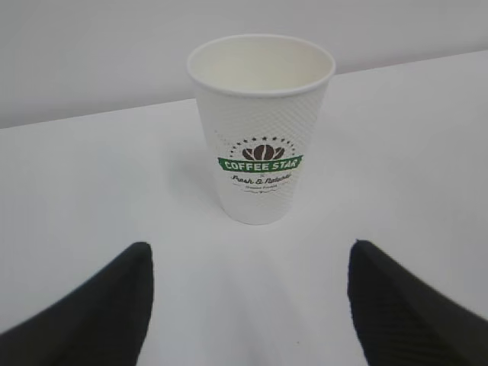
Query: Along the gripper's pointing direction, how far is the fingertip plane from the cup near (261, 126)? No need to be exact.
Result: ~0.12 meters.
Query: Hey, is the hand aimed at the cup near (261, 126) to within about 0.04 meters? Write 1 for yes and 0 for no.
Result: 1
